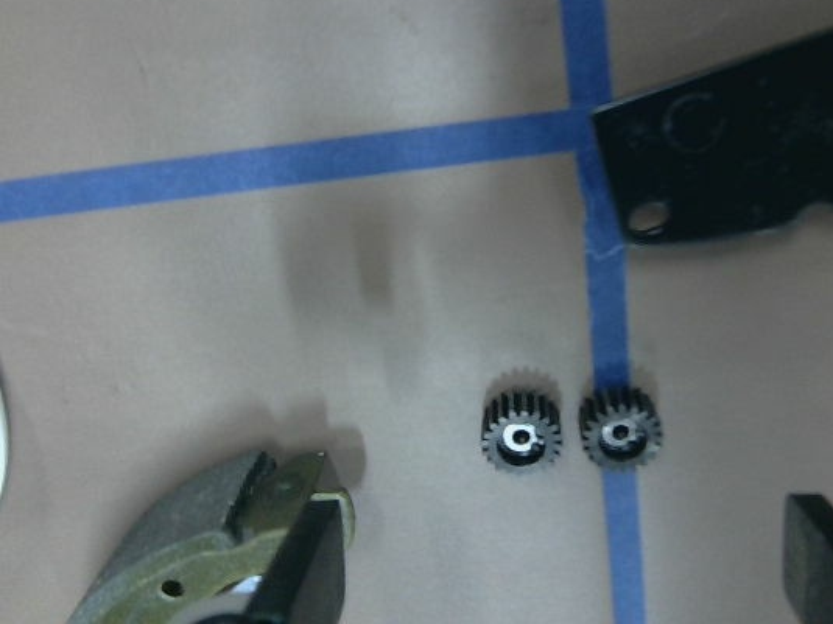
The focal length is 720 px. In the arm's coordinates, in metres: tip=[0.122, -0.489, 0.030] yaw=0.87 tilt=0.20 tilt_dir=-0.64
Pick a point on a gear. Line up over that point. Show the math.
Gear: pixel (620, 425)
Where the gripper would land: (548, 430)
Error right in the picture ≈ 0.019 m
Error up in the picture ≈ 0.001 m
Picture right, in the arm's axes = (cos(yaw), sin(yaw)) = (cos(0.87), sin(0.87)) = (0.645, 0.764)
Picture up, in the arm's axes = (-sin(yaw), cos(yaw)) = (-0.764, 0.645)
Move = error right × picture right + error up × picture up = 0.019 × (0.645, 0.764) + 0.001 × (-0.764, 0.645) = (0.011, 0.015) m
Target = tip + move = (0.122, -0.489) + (0.011, 0.015) = (0.133, -0.474) m
Distance to move = √(0.011² + 0.015²) = 0.019 m
Lined up before the move (within 0.02 m)? 0.019 < 0.02, so yes
